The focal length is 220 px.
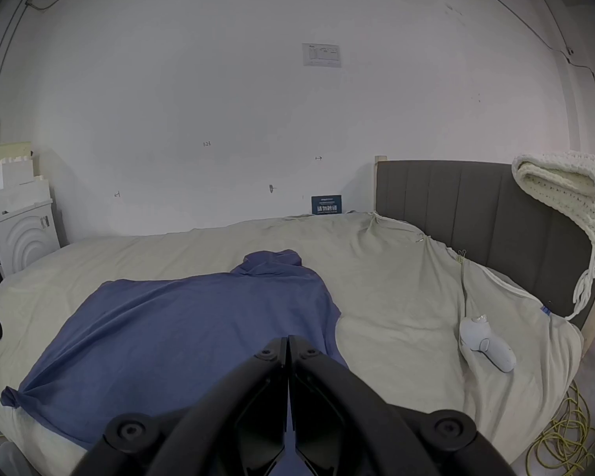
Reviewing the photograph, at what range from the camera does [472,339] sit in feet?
0.901

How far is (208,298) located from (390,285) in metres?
0.424

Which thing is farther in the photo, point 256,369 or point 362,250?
point 362,250

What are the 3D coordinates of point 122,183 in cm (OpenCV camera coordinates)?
(-107.3, -33.7, 107.0)

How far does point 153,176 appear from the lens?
1.092 meters

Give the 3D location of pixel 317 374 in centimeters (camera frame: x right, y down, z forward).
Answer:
(0.7, 4.9, 7.0)

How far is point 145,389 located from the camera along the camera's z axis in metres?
0.231

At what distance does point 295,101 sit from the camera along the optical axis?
1.086m

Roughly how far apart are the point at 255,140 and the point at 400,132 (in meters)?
0.874

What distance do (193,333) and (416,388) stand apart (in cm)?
38.5

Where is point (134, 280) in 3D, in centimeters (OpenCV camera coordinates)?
(-49.2, 12.7, 54.8)

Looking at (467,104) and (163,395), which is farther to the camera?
(467,104)

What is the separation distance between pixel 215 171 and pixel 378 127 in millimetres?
983

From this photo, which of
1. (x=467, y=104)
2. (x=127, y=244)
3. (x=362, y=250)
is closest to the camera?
(x=362, y=250)

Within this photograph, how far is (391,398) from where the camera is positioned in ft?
0.767

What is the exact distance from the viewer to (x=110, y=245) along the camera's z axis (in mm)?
924

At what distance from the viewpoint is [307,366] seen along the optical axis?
0.075 metres

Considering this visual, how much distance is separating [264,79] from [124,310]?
1235 mm

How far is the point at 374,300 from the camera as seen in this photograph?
0.447 meters

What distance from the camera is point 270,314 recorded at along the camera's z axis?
42.1 centimetres

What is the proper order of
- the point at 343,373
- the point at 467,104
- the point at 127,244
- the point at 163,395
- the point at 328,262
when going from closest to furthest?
the point at 343,373 → the point at 163,395 → the point at 328,262 → the point at 127,244 → the point at 467,104

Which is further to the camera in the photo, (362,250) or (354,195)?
(354,195)

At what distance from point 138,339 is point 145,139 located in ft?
3.896
